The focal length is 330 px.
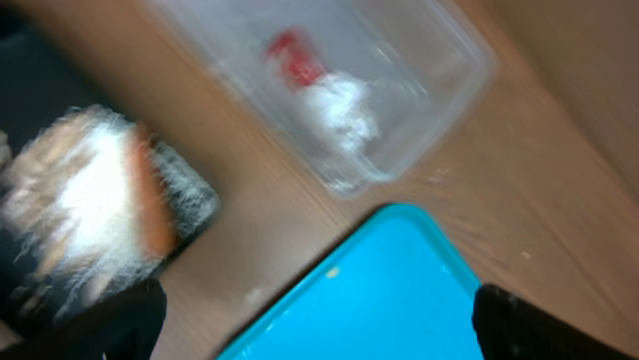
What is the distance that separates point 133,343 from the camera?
0.268ft

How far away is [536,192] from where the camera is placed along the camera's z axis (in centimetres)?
44.9

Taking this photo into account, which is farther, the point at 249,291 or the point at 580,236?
the point at 580,236

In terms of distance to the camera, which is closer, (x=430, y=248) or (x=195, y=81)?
(x=195, y=81)

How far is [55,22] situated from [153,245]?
0.24 meters

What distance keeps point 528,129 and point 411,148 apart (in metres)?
0.20

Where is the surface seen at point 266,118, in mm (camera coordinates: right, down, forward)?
(-61, -69, 355)

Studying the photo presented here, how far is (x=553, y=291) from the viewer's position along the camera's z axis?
0.43 metres

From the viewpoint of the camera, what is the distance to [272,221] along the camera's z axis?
342mm

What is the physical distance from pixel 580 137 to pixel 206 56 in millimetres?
543

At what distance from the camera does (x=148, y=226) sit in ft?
0.91

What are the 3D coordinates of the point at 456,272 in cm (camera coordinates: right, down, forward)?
(16.1, 10.9, 38.5)

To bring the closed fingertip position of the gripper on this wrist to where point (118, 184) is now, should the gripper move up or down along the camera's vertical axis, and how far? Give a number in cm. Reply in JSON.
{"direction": "up", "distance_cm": 3.1}

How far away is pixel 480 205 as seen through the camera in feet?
1.37

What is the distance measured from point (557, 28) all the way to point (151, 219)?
54.3 cm

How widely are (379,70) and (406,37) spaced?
4.9 cm

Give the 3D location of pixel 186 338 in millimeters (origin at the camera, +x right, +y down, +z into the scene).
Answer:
(-128, 148, 303)

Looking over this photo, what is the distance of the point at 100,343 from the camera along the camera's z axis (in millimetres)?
68

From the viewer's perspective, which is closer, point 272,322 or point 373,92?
point 272,322

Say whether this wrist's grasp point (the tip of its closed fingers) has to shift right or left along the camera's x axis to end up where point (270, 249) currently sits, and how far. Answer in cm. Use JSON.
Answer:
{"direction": "left", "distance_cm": 5.3}

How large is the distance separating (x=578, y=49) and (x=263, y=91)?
16.58 inches

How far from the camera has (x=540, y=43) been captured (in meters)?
0.46

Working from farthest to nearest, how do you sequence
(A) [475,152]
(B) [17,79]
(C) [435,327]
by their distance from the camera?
(A) [475,152] → (C) [435,327] → (B) [17,79]

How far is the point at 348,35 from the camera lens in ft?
1.30

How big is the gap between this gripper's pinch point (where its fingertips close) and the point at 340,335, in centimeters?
27.9

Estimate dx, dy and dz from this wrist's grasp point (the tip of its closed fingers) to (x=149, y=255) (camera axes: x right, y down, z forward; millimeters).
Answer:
(-146, 30, 180)

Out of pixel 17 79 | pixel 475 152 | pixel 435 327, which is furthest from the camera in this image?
pixel 475 152
